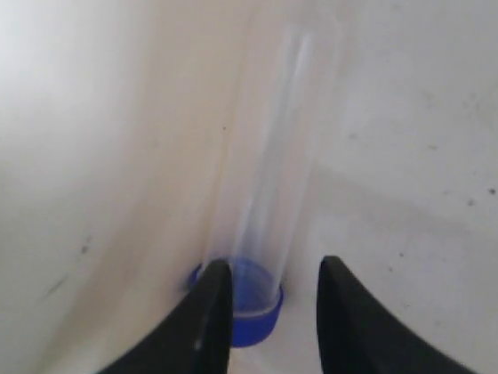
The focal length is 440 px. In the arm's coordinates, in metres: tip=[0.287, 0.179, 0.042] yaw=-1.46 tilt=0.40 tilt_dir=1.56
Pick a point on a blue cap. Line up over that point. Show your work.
Blue cap: pixel (256, 327)
Where the gripper would land: (315, 231)
Offset right in the image: about -0.016 m
Offset up in the image: about -0.035 m
Image right, in the arm's axes = (cos(yaw), sin(yaw)) = (cos(-1.46), sin(-1.46)) = (0.111, -0.994)
Image up, in the arm's axes = (-sin(yaw), cos(yaw)) = (0.994, 0.111)
Move = offset right * image right + offset up * image up = -0.016 * (0.111, -0.994) + (-0.035) * (0.994, 0.111) = (-0.037, 0.012) m
New position = tip + move = (0.287, 0.179) + (-0.037, 0.012) = (0.250, 0.191) m
Length of the move = sqrt((-0.037)^2 + 0.012^2) = 0.039 m
Already lined up (within 0.02 m)? 0.039 >= 0.02, so no
